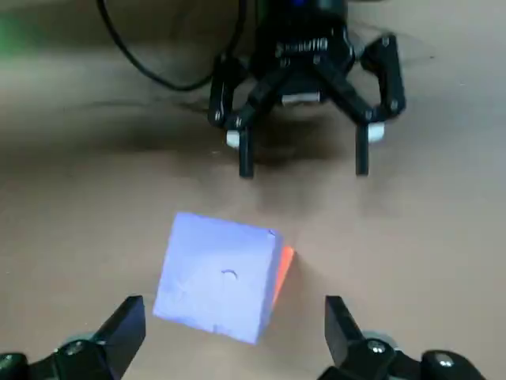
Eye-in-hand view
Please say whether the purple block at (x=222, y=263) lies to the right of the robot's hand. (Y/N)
N
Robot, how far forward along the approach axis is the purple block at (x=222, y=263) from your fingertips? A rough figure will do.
3 centimeters
